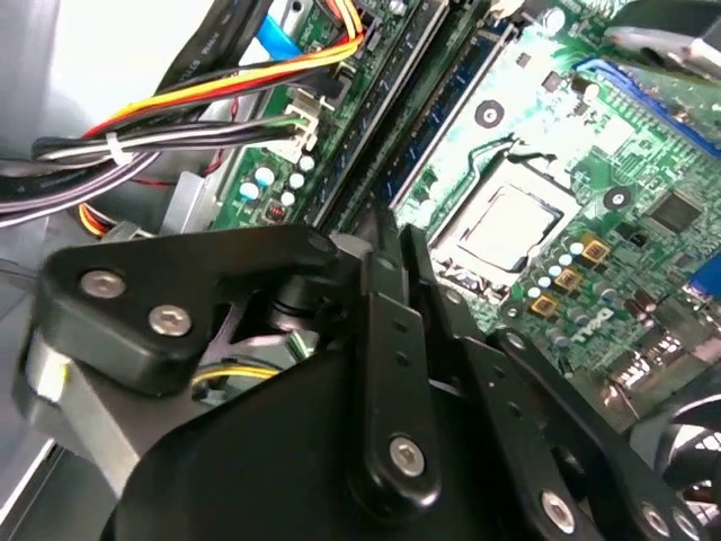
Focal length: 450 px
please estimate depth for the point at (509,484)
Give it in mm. 70 mm
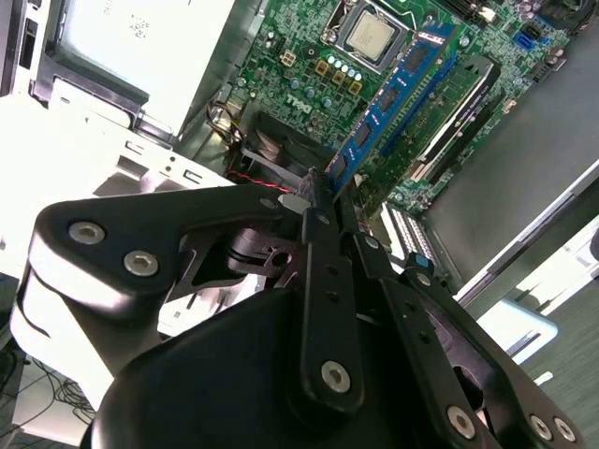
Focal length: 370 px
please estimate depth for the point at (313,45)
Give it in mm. 330 mm
